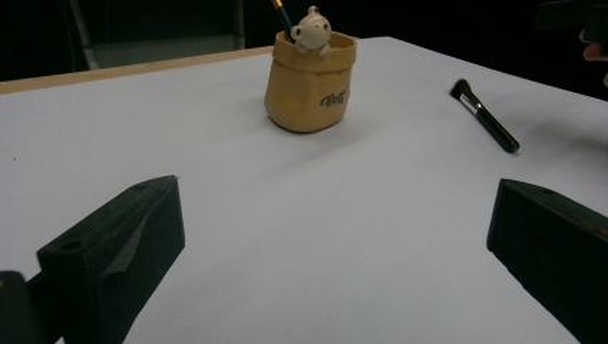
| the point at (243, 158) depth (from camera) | 258 millimeters |
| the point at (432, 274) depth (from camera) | 181 millimeters |
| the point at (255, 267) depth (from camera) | 174 millimeters |
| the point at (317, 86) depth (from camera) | 270 millimeters |
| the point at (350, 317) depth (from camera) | 155 millimeters |
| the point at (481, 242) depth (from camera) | 205 millimeters |
